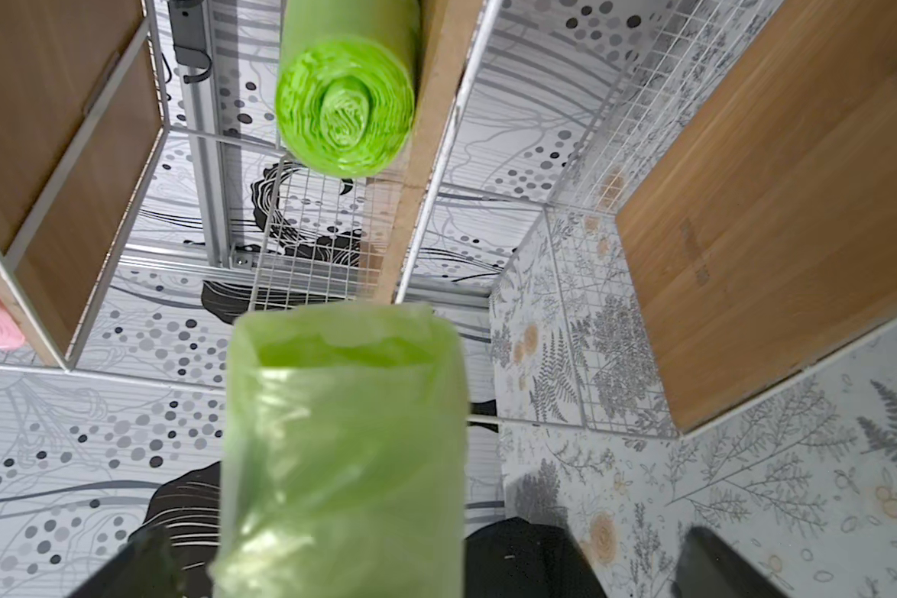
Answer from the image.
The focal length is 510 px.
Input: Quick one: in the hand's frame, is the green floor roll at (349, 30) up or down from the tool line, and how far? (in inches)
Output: up 3.0 in
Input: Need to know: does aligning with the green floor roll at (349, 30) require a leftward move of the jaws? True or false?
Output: true
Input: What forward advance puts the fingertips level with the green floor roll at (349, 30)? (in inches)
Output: around 3.9 in
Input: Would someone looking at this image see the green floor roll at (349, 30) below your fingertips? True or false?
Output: false
